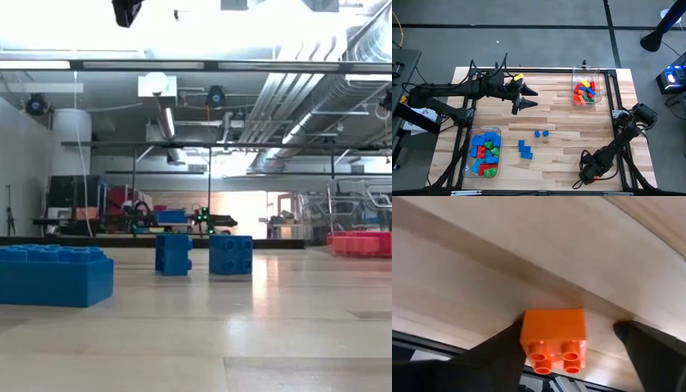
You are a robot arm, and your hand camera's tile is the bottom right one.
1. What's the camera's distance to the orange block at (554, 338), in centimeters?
about 7.6 centimeters
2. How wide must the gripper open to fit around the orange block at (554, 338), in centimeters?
about 2.9 centimeters
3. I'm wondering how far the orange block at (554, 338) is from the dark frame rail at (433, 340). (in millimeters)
about 79 millimeters
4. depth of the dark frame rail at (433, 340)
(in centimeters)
about 10.4 centimeters
